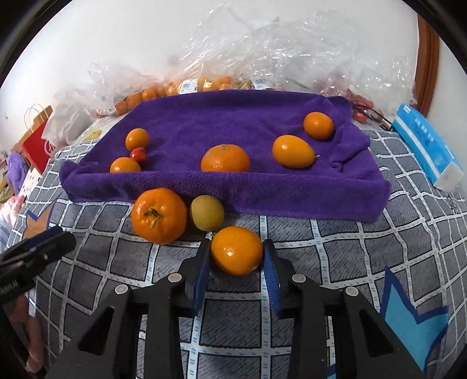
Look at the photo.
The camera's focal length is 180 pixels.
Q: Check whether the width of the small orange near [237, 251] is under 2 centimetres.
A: No
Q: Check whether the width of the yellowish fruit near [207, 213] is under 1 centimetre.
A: No
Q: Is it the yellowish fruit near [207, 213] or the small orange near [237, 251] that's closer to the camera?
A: The small orange
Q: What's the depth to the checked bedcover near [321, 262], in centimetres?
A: 11.2 centimetres
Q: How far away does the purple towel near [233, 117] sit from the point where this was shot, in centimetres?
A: 24.9 centimetres
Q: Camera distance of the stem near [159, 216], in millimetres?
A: 109 millimetres
